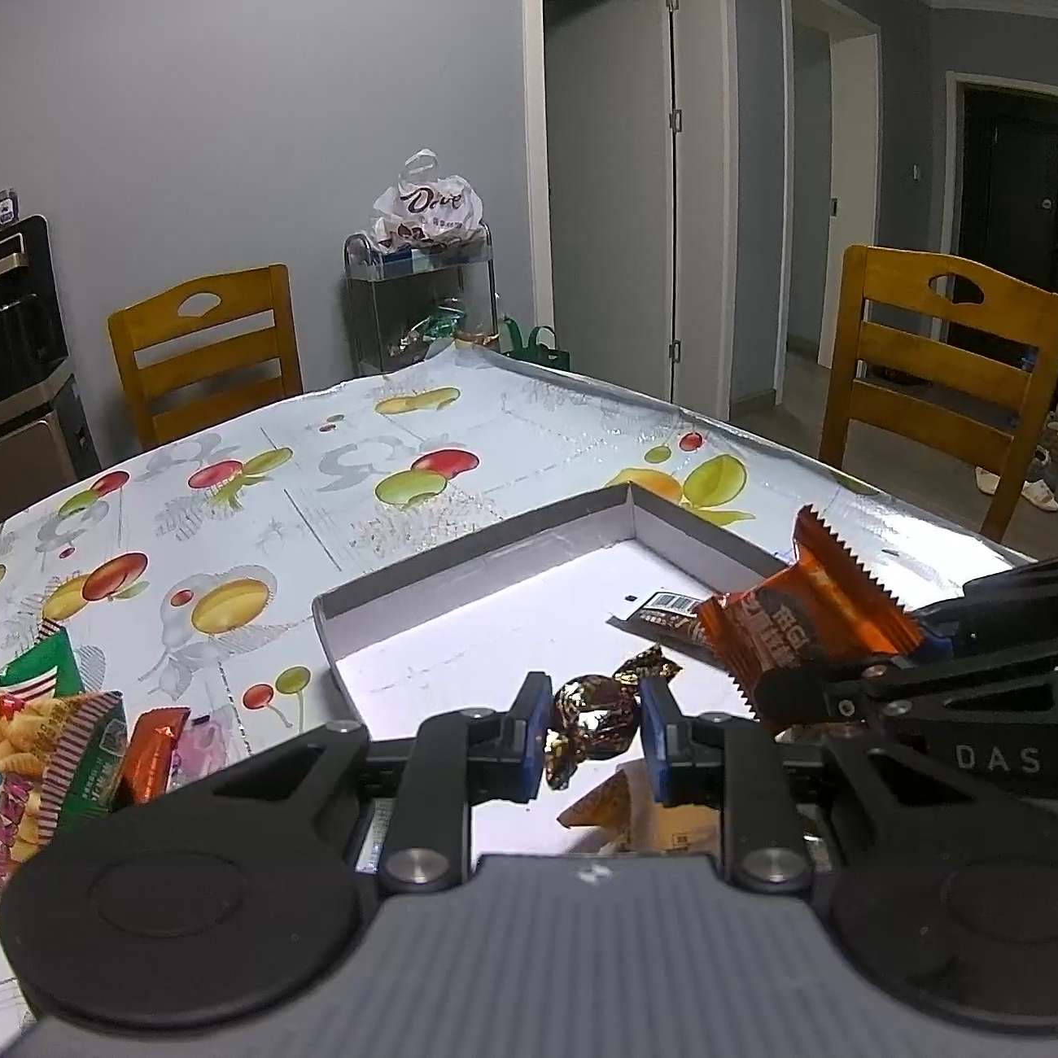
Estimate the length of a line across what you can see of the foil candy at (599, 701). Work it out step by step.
True size ~ 2.1 cm
Edge pixels: (584, 675), (627, 748)
Size in the image = sqrt((627 - 584)**2 + (748 - 675)**2) = 85 px
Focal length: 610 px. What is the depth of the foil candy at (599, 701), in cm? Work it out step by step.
Distance from the camera = focal length * true size / size in the image = 610 * 2.1 / 85 = 15.1 cm
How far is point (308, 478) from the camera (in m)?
0.457
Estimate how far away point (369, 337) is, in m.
1.391
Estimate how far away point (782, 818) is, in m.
0.069
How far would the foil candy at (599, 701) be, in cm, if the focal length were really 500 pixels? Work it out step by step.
Distance from the camera = focal length * true size / size in the image = 500 * 2.1 / 85 = 12.4 cm
